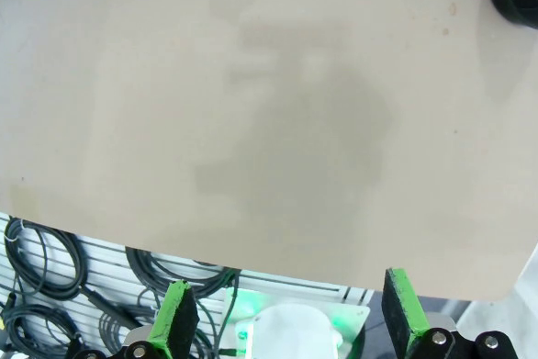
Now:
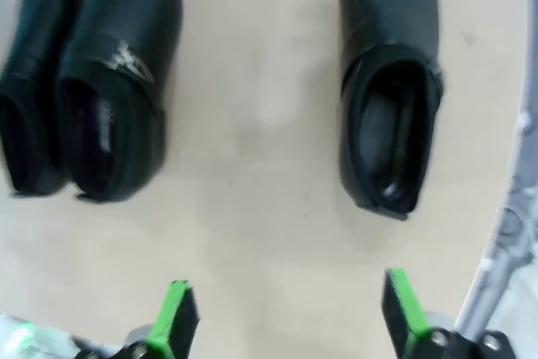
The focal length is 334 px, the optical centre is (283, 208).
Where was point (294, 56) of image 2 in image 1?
out of view
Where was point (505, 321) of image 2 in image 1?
[475, 317]
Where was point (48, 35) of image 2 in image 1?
out of view
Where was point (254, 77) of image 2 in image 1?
out of view
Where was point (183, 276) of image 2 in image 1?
[249, 89]
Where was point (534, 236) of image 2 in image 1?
hidden
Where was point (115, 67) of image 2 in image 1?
out of view
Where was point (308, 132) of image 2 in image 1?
out of view
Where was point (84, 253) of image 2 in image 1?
[88, 46]
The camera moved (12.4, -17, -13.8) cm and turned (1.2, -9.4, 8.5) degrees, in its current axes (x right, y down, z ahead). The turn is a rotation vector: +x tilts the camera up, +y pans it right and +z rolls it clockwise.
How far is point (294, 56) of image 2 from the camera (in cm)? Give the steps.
Same point in image 1: out of view, so can't triangulate
Depth by eye: about 27.8 cm
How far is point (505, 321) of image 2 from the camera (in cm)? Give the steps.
Same point in image 1: (475, 317)
Lens distortion: too large to triangulate
Depth by eye: about 137.5 cm
